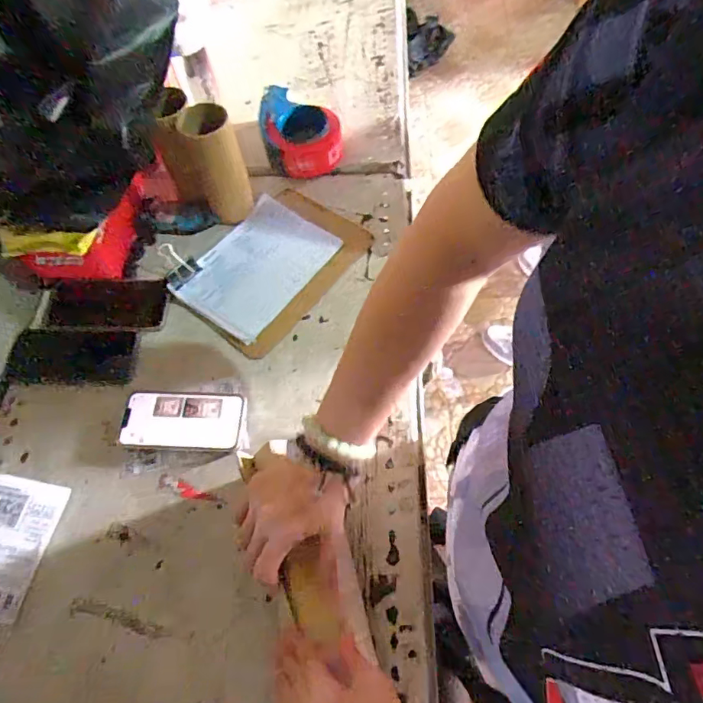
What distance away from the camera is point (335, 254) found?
72.6cm

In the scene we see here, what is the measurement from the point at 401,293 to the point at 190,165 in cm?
43.4

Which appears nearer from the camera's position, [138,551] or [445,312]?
[445,312]

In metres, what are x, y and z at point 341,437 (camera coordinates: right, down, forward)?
(-0.009, 0.078, 0.449)

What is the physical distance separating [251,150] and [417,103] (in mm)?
1547

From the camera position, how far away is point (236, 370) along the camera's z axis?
25.29 inches

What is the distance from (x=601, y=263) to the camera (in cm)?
23.2

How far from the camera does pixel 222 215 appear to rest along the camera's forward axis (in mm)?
760

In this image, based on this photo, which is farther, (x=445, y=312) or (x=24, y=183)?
(x=24, y=183)

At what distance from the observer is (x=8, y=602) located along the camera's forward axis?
515 millimetres

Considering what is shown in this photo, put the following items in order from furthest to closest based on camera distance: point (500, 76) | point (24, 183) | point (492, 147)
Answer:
point (500, 76)
point (24, 183)
point (492, 147)

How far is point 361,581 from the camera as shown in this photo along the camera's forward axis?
518mm

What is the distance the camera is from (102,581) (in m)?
0.528

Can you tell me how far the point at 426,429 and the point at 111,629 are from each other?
3.410 ft

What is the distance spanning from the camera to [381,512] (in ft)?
1.793

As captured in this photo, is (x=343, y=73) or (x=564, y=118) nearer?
(x=564, y=118)

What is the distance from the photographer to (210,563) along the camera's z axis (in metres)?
0.534

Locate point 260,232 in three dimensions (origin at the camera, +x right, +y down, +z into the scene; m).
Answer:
(-0.134, -0.176, 0.733)

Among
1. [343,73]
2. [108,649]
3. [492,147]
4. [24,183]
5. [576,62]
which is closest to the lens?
[576,62]

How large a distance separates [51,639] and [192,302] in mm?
414

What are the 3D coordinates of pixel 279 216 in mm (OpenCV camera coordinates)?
(-109, -204, 750)

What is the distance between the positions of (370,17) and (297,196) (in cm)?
52.0

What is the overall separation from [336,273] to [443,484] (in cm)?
80.1
